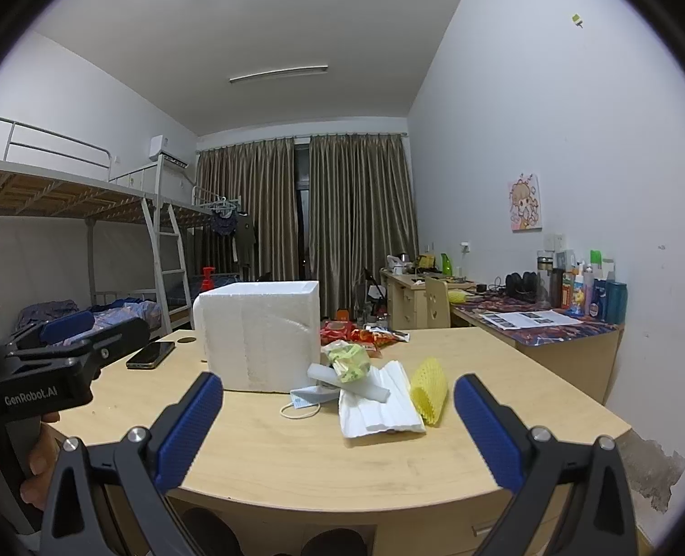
Range to the surface at 235,423, in meters?
Answer:
0.31
In this picture, how far from the camera is the surface at 219,419, in meters?
Answer:
0.32
What is the direct line distance between the surface at 173,138 and the surface at 363,301, in meters?
Answer:
3.61
How much farther into the scene does the surface at 173,138 lie than the surface at 475,245, in meters?
Answer:
1.16
How far apart, point to point, are the surface at 475,245 and the surface at 172,253, in meters?
Answer:
3.61
Please tell me the depth of the surface at 172,253 as seen from the camera. Report lengths in meters.
Answer:
3.30
Could you figure out which of the surface at 363,301 and the surface at 264,450 is farther away?
Answer:
surface at 363,301
